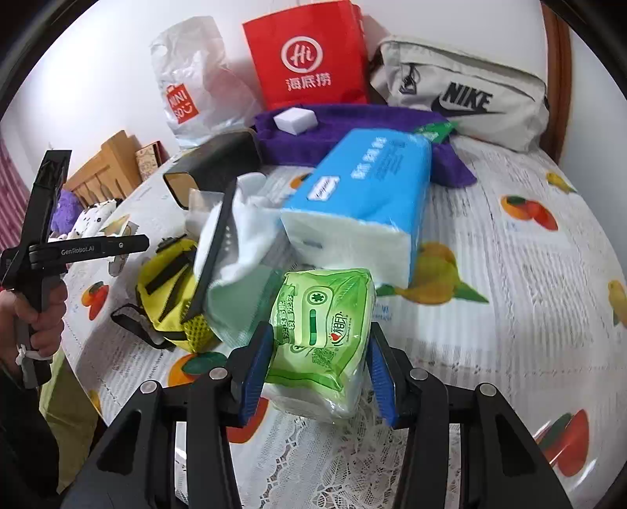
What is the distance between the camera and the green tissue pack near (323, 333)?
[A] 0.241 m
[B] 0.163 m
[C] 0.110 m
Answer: C
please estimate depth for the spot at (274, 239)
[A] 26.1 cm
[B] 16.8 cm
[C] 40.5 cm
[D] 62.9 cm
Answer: B
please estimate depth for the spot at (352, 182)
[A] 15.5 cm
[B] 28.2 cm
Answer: A
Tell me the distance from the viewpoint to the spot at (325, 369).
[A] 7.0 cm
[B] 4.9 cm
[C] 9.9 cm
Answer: C
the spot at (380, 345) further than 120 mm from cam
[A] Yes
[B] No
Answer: B
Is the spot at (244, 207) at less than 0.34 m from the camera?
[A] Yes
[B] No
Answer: A
